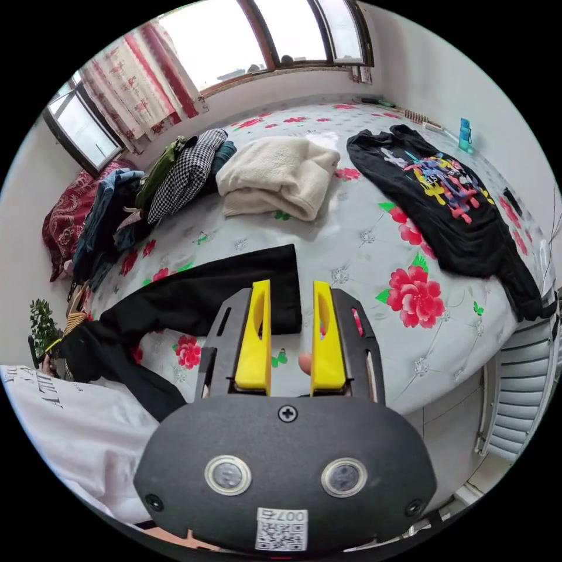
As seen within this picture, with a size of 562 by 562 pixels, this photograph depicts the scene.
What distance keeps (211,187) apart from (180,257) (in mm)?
261

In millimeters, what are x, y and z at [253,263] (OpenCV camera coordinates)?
(-61, -51, 343)

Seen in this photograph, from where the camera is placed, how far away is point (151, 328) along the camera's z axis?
357 millimetres

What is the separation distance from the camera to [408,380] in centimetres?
20.8

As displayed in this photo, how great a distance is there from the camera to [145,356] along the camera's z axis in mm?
344

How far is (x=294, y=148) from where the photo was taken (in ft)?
1.14

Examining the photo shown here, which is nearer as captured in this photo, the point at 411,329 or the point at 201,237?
the point at 411,329

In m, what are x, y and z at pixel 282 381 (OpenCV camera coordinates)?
(0.001, 0.165, 0.259)

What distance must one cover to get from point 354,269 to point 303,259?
0.11 meters

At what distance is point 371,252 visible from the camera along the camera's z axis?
30.9cm

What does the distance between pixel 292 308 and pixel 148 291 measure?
0.42 metres

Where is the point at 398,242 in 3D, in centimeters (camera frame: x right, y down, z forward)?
(25.9, -10.0, 30.3)

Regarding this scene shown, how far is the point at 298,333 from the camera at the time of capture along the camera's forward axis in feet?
0.93

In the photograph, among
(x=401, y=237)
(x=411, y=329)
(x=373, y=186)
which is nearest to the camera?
(x=411, y=329)

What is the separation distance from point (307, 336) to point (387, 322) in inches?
5.87

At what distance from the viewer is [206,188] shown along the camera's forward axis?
1.526 ft

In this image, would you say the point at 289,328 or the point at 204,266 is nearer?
the point at 289,328

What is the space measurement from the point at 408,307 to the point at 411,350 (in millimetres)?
82

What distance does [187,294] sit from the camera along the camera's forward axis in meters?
0.35

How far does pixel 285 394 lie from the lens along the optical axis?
24.9 centimetres

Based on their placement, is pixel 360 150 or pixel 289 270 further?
pixel 360 150

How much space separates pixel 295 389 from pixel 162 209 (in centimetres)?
64.0

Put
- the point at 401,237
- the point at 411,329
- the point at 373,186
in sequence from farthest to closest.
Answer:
the point at 373,186, the point at 401,237, the point at 411,329
